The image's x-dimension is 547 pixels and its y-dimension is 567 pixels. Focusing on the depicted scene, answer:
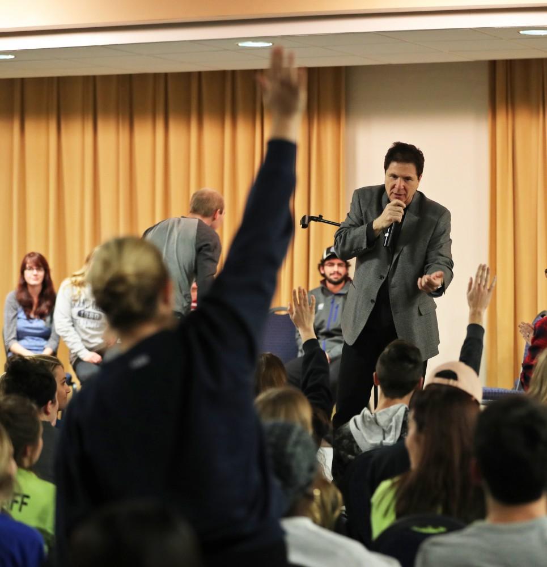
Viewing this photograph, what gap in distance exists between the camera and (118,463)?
236 cm

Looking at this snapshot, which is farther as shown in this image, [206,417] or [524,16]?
[524,16]

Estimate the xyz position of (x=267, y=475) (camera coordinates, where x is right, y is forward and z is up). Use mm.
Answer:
(-9, 2507, -302)

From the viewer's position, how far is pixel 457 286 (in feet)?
41.0

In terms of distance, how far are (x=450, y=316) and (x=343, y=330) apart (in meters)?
5.89

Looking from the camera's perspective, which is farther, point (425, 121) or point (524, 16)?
point (425, 121)

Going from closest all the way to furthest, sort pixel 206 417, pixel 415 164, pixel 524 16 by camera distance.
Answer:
pixel 206 417 < pixel 415 164 < pixel 524 16

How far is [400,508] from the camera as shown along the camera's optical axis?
364 centimetres

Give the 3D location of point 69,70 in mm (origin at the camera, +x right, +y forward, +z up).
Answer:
(-1590, 12428, 1663)

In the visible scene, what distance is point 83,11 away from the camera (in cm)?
1049

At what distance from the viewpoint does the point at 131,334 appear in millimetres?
2485

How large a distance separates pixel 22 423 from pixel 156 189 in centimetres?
926

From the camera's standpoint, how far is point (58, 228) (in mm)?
13927

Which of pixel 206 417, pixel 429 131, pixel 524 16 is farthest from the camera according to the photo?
pixel 429 131

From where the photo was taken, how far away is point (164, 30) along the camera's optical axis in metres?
10.3

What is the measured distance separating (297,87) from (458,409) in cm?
122

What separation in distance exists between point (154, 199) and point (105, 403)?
442 inches

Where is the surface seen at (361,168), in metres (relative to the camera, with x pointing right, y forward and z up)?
(0.72, 12.97, 0.93)

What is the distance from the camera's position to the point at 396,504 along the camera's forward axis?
3.66 metres

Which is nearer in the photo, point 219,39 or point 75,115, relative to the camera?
point 219,39

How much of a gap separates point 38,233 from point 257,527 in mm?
11651

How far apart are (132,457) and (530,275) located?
10.0 m

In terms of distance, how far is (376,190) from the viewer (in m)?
6.83
